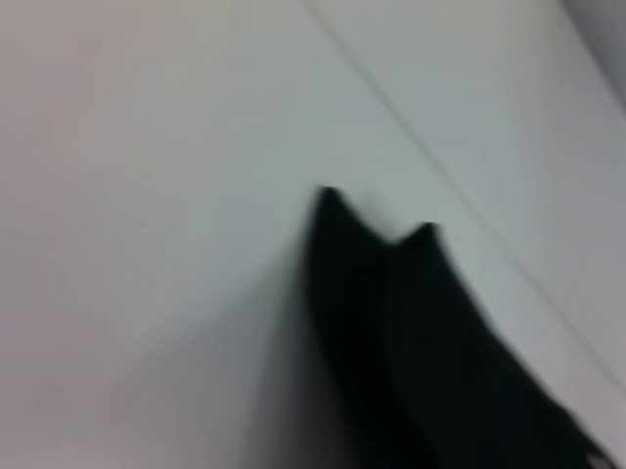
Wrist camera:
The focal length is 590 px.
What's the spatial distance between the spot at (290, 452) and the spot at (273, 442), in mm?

11 millimetres

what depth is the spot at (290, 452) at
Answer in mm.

246 millimetres

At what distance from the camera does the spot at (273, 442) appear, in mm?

240 millimetres

